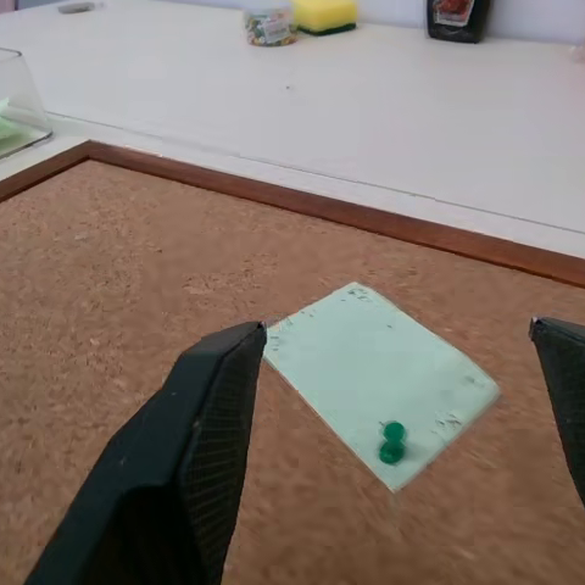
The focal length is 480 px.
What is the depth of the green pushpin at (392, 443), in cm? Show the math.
Real size ~ 1.3 cm
Edge pixels: (389, 464), (397, 422)
Size in pixels = sqrt((397 - 389)**2 + (464 - 422)**2) = 43 px
Distance = focal length * real size / size in pixels = 480 * 1.3 / 43 = 14.5 cm
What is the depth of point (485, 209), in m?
0.267
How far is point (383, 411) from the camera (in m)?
0.154
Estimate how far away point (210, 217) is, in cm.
24.6
